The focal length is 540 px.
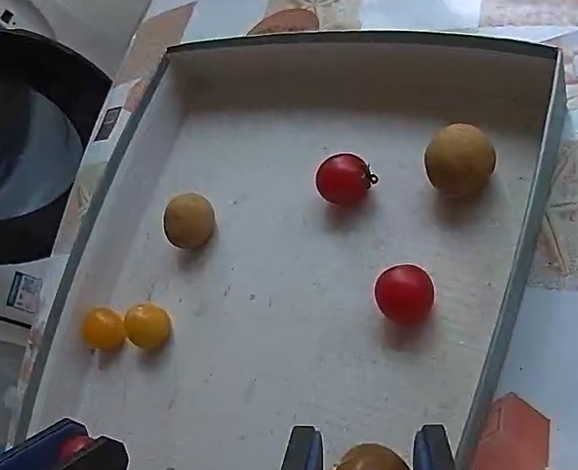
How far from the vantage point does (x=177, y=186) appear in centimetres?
28.9

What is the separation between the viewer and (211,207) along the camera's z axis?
0.252 meters

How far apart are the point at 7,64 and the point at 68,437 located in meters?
0.479

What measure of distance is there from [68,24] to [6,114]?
213 millimetres

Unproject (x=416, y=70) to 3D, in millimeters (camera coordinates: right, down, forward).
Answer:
(53, -72, 222)

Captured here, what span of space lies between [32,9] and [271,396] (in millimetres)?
965

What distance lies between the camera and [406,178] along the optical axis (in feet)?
0.720

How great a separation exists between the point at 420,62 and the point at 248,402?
0.160 meters

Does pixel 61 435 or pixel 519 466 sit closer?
pixel 519 466

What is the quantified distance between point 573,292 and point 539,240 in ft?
0.079

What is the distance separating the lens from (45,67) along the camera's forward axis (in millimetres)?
540

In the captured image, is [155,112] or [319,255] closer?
[319,255]

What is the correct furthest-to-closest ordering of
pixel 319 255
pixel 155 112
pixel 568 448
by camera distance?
pixel 155 112
pixel 319 255
pixel 568 448

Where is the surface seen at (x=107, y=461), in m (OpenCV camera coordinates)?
(-0.070, 0.081, 0.180)

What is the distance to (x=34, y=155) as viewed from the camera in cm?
90.3

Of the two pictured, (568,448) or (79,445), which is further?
(79,445)

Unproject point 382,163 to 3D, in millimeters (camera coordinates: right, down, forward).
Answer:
(39, -31, 227)

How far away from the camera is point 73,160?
74.6 centimetres

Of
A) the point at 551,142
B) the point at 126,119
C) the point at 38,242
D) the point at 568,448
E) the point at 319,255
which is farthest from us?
the point at 38,242

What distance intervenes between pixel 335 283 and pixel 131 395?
11.9 centimetres

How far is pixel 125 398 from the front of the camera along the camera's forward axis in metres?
0.253

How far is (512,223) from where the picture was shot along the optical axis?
0.627 feet

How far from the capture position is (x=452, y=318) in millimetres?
188
